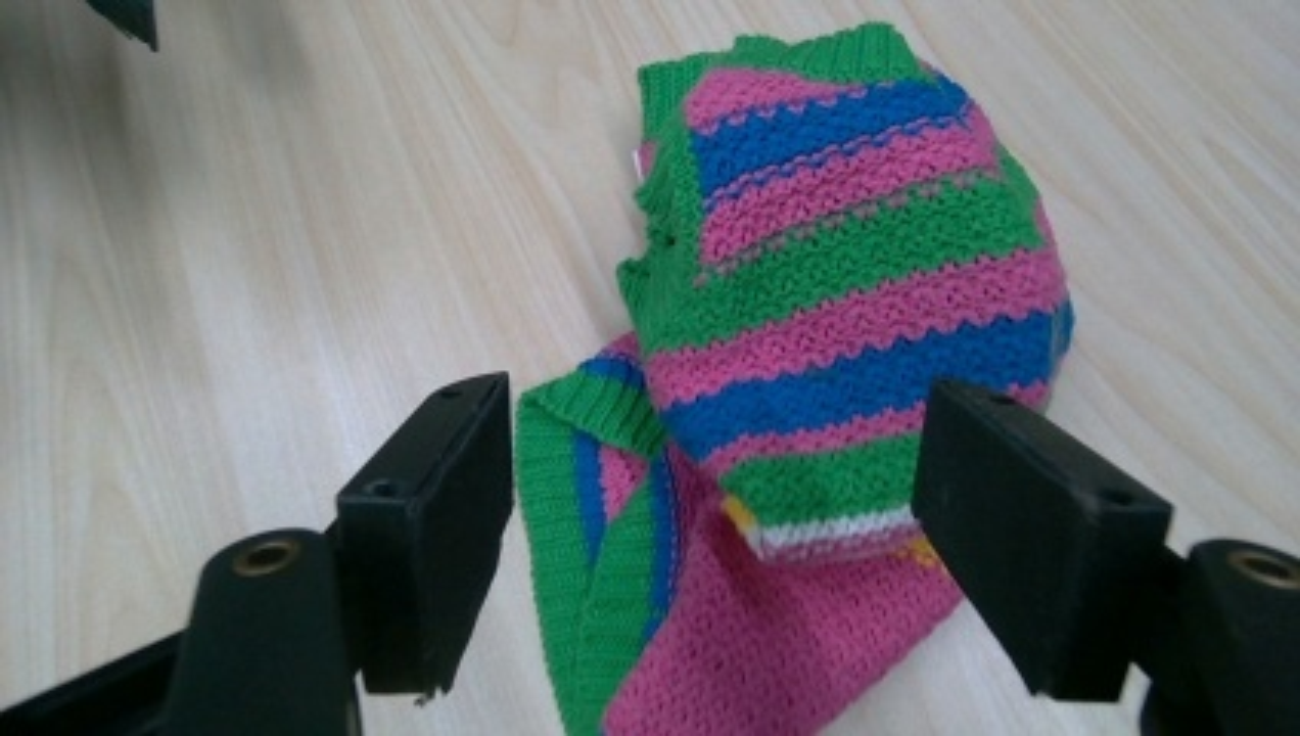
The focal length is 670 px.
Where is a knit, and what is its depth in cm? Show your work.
Position in the image: (847, 274)
Endpoints: (643, 342), (1051, 232)
Apparent span = √((1051 - 643)² + (342 - 232)²) = 423 px
Physical span ≈ 9.3 cm
Distance = focal length · physical span / apparent span = 670 · 9.3 / 423 = 14.7 cm
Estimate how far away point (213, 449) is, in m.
0.197
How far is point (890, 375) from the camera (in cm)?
14.1
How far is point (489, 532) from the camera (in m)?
0.086
